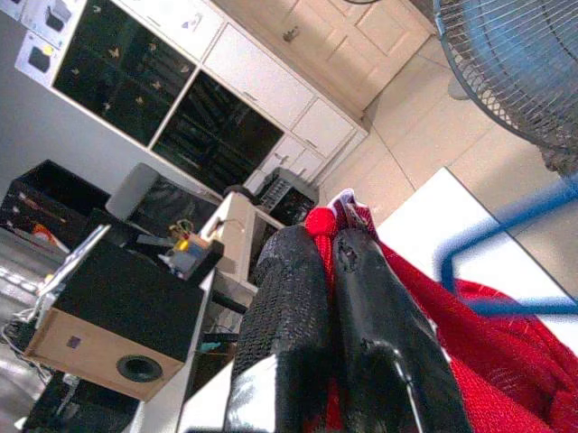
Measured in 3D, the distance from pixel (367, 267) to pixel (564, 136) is 535 millimetres.
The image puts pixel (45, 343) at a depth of 971 millimetres.
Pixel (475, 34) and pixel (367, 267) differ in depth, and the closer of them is pixel (367, 267).
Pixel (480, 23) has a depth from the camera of 436 millimetres.
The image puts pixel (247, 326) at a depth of 63 millimetres.
